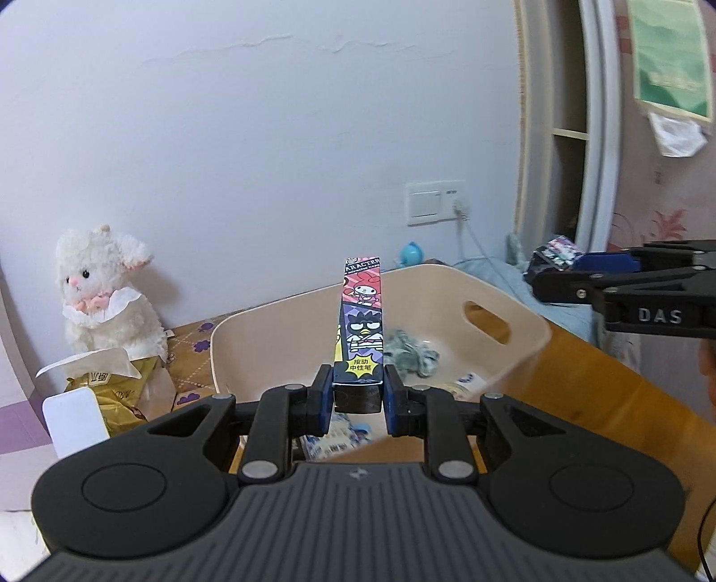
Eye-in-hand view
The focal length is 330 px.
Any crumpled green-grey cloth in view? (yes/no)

yes

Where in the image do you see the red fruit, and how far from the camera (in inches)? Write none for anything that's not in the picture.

none

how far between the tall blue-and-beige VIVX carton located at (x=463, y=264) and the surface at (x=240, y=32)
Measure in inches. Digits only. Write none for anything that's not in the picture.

none

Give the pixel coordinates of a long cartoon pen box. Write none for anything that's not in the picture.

(x=361, y=318)

